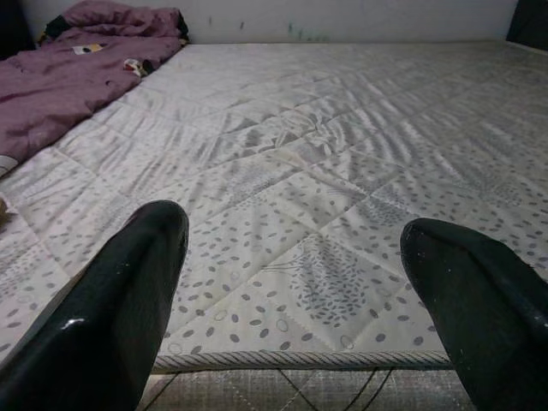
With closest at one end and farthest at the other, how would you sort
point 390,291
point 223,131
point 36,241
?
1. point 390,291
2. point 36,241
3. point 223,131

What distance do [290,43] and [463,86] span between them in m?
0.722

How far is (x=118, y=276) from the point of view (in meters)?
0.063

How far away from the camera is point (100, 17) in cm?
118.2

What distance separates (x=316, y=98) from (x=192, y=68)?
0.426m

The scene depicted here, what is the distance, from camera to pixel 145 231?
3.02 inches

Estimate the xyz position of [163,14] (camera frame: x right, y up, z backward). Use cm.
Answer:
(-38.7, 65.1, -117.8)

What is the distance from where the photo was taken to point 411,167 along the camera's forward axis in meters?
0.469

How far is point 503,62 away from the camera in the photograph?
102.6cm

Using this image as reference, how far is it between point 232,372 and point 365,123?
48.7cm

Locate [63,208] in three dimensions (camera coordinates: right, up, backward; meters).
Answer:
(-0.243, -0.003, -0.397)

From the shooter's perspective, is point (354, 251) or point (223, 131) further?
point (223, 131)

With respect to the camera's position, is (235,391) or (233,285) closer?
(235,391)

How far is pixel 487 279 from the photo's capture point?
67 millimetres

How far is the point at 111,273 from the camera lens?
6.3cm

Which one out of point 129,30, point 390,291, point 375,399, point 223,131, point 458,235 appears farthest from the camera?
point 129,30

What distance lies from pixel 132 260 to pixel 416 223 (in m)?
0.073

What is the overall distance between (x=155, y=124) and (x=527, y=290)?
2.077ft

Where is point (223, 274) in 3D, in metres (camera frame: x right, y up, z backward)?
(-0.047, -0.060, -0.305)

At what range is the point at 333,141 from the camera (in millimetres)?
543

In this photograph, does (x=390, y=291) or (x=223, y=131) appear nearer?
(x=390, y=291)

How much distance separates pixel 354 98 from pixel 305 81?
164mm

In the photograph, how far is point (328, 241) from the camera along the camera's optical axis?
341 mm
